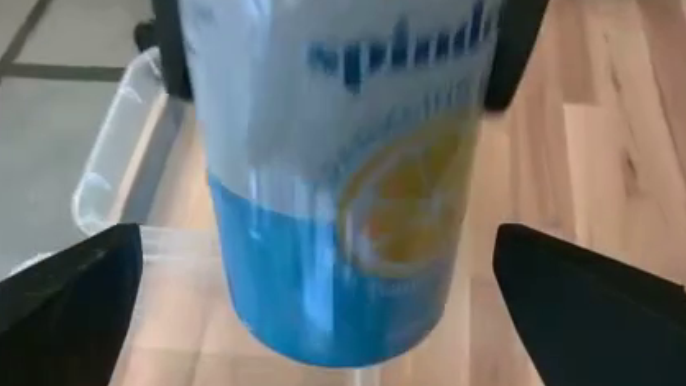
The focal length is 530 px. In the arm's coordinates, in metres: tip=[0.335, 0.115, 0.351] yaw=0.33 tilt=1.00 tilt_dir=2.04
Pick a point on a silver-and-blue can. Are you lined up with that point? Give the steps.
Silver-and-blue can: pixel (340, 137)
Spot straight below the gripper: (329, 259)
Error right in the image: about 0.006 m
Error up in the image: about 0.012 m
Image right, in the arm's axes = (cos(yaw), sin(yaw)) = (cos(0.33), sin(0.33)) = (0.946, 0.324)
Image up, in the arm's axes = (-sin(yaw), cos(yaw)) = (-0.324, 0.946)
Move = error right * image right + error up * image up = 0.006 * (0.946, 0.324) + 0.012 * (-0.324, 0.946) = (0.002, 0.013) m
New position = tip + move = (0.335, 0.115) + (0.002, 0.013) = (0.337, 0.128) m
Distance to move = sqrt(0.002^2 + 0.013^2) = 0.013 m
Lined up (within 0.02 m)? 0.013 < 0.02, so yes
